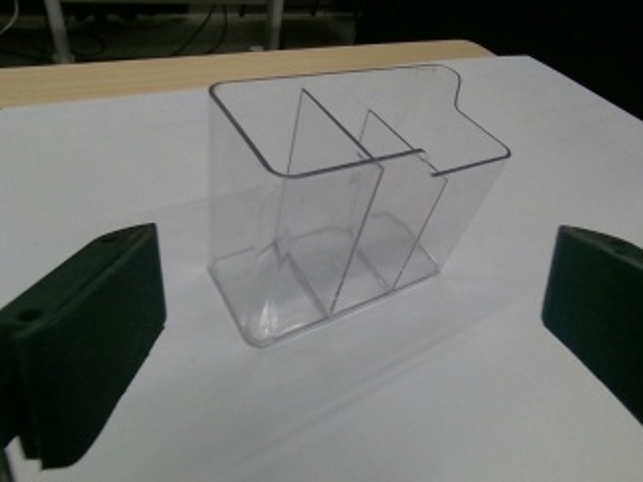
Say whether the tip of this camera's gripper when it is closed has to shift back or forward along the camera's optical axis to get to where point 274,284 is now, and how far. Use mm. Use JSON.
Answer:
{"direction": "forward", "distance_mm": 60}

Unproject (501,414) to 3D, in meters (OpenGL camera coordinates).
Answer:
(0.084, -0.081, -0.202)

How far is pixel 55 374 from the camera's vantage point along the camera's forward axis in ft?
0.209

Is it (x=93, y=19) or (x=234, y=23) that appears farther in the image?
(x=234, y=23)

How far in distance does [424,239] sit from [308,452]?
0.111 metres

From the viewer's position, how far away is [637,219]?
1.125ft

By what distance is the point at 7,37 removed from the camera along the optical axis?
1507mm

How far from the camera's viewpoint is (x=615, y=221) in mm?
334

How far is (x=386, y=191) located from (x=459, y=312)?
109mm

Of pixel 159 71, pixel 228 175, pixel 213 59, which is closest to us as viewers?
pixel 228 175

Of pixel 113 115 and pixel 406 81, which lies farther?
pixel 113 115

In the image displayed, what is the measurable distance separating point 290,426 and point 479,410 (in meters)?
0.089

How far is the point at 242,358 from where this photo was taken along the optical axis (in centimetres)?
19.8

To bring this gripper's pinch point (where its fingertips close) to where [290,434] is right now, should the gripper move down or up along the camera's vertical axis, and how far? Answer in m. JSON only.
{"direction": "down", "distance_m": 0.078}

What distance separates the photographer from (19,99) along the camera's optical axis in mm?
333

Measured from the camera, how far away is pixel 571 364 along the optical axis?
0.755ft

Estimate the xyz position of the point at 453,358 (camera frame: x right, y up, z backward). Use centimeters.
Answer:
(6.7, -5.9, -21.9)

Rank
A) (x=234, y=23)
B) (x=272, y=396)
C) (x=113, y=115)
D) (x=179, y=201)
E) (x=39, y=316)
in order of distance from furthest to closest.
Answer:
(x=234, y=23) > (x=113, y=115) > (x=179, y=201) > (x=272, y=396) > (x=39, y=316)

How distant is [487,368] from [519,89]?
1.248ft

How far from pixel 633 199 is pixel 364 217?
31.4cm

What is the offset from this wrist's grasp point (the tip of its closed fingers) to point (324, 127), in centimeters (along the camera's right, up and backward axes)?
(-1.0, 4.9, -6.8)

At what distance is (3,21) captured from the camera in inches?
62.22

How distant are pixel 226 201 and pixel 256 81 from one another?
0.050m

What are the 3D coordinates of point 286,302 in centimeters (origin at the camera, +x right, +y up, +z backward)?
(-1.5, -2.6, -18.7)

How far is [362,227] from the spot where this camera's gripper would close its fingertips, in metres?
0.066

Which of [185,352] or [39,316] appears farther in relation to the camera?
[185,352]

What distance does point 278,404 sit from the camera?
0.186 meters
